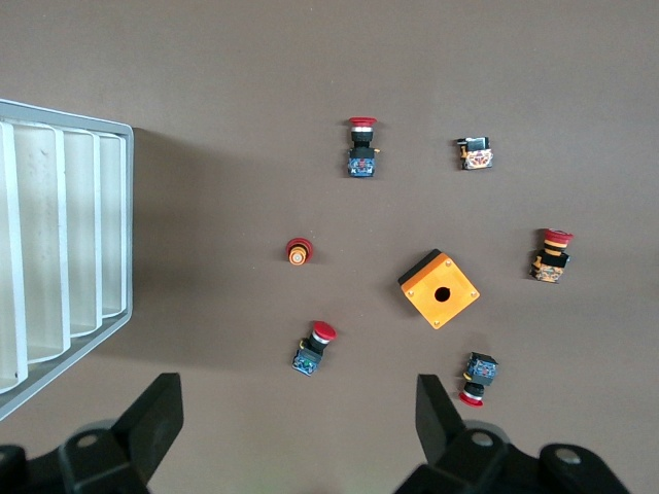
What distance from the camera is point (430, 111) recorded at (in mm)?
548

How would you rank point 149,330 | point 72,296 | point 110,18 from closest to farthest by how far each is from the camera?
point 72,296, point 110,18, point 149,330

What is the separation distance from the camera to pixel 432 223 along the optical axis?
582mm

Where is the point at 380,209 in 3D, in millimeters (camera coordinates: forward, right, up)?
(576, 69, 61)

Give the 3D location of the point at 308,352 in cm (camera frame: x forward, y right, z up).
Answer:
(59.3, -3.6, -15.0)

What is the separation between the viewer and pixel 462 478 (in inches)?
3.45

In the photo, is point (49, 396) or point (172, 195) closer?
point (172, 195)

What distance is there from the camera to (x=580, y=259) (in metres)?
0.596

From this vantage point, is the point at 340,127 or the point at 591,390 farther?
the point at 591,390

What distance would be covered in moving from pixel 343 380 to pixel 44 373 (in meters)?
0.396

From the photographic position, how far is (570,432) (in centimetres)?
66.2

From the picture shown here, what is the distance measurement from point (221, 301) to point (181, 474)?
32.5cm

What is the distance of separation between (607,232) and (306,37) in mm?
514

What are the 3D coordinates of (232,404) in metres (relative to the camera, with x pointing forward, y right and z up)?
(0.643, -0.162, -0.248)

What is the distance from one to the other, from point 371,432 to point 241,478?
236 mm

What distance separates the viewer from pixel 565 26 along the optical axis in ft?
1.723

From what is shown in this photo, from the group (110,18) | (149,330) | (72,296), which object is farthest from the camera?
(149,330)

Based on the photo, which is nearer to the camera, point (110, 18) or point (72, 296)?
point (72, 296)

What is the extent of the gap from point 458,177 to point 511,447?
0.503m

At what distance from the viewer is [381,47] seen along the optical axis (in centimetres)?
52.9

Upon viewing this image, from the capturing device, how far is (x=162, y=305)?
0.604 m

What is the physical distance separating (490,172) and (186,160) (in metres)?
0.430

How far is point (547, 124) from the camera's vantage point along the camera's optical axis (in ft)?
1.813
